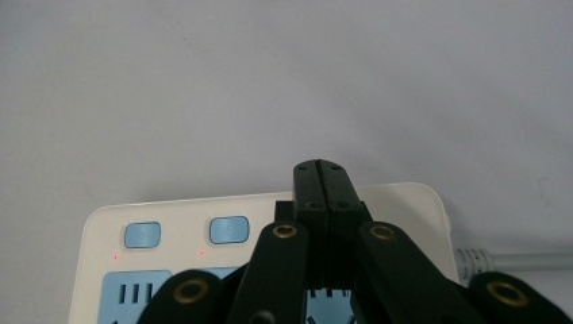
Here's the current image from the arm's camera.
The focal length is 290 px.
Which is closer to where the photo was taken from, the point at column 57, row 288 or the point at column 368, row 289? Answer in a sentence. Depth-wise, of the point at column 57, row 288 and the point at column 368, row 289, the nearer is the point at column 368, row 289.
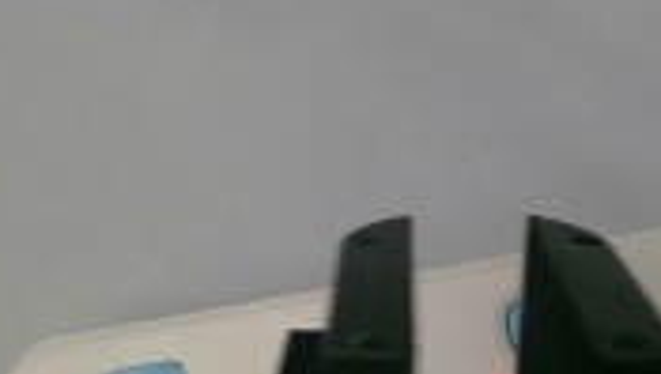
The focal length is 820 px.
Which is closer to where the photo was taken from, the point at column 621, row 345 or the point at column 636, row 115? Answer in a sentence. Depth-wise, of the point at column 621, row 345 and the point at column 636, row 115, the nearer is the point at column 621, row 345.
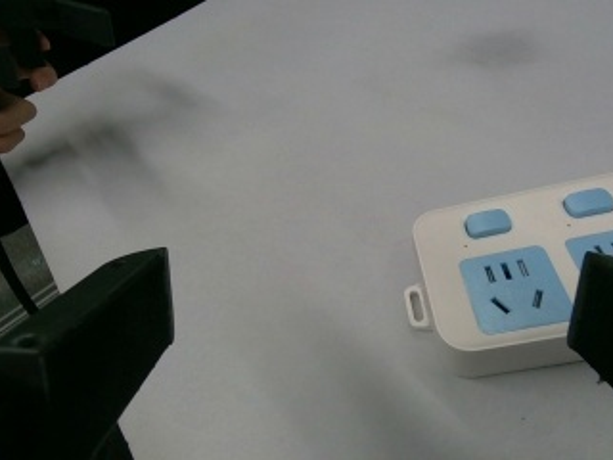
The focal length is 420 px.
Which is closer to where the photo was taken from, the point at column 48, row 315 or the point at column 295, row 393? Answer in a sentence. Depth-wise, of the point at column 48, row 315 and the point at column 295, row 393, the nearer is the point at column 48, row 315.
